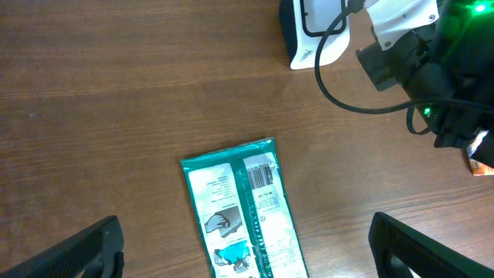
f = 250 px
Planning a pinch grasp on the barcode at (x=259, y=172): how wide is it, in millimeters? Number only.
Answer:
35
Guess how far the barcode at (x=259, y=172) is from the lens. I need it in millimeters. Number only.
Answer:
371
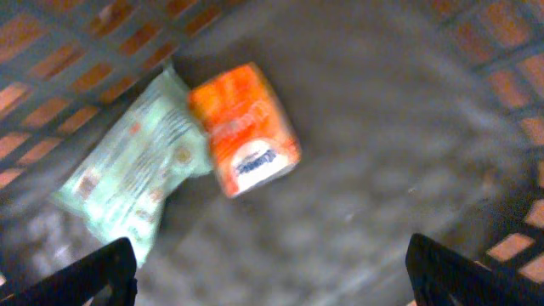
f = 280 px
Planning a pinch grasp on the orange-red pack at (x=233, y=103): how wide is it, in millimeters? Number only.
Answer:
51
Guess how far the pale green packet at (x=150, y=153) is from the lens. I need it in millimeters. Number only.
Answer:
169
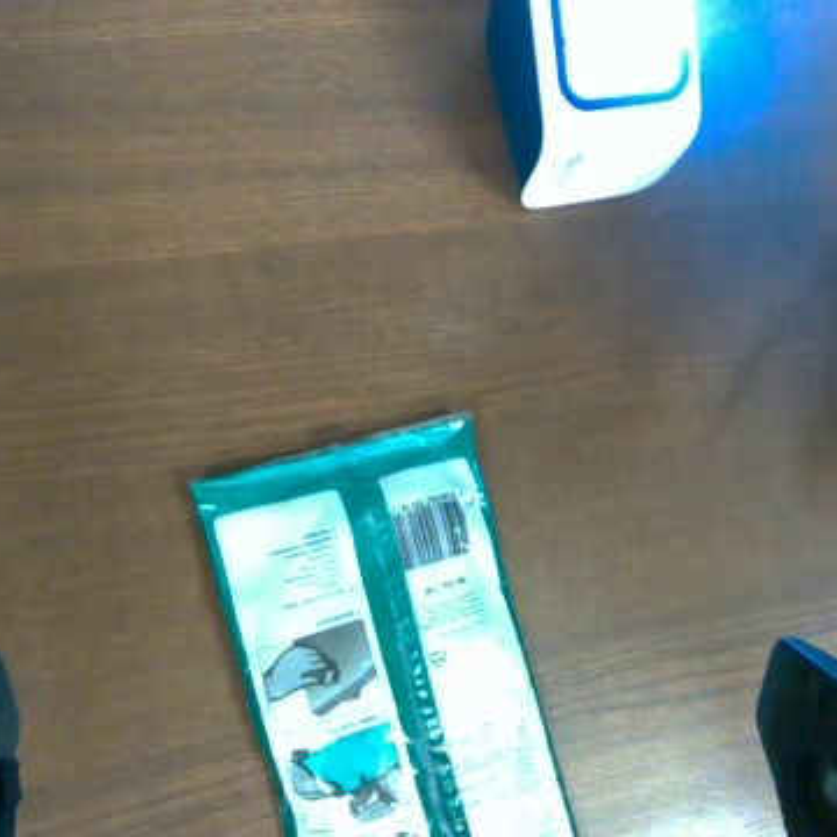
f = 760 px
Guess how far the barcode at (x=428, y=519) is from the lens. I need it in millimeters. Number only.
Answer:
371
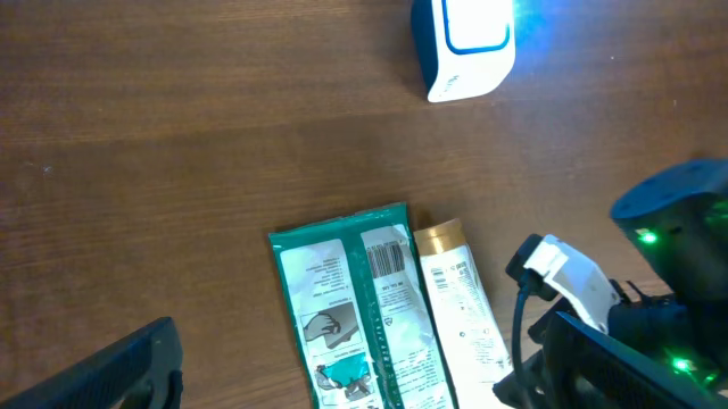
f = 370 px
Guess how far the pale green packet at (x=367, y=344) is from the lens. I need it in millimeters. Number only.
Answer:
350
